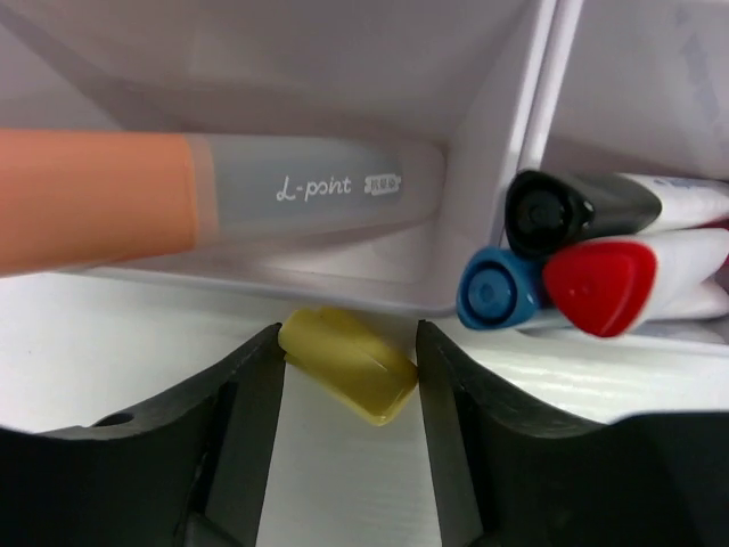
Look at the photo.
The physical length of the yellow cap comes to roughly 41 mm.
From the image, the width of the yellow cap is estimated at 20 mm.
Comparing the yellow cap with the marker near (611,284), the object at greater depth is the yellow cap.
The vector from the yellow cap near (366,373) to the marker near (611,284) has a length of 85 mm.
